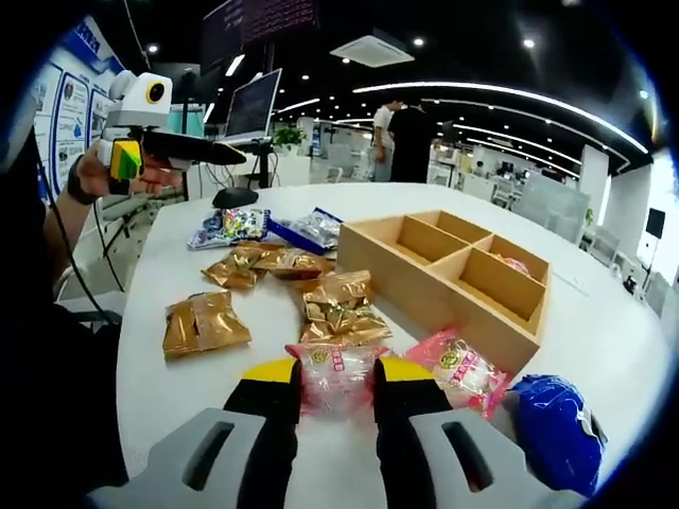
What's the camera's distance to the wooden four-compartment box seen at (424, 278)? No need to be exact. about 6 inches
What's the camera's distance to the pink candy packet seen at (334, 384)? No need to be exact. about 4 inches
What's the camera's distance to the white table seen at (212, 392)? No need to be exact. about 4 inches
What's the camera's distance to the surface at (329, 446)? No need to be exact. about 3 inches
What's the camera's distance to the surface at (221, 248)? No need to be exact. about 10 inches
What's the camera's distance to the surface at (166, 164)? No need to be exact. about 8 inches
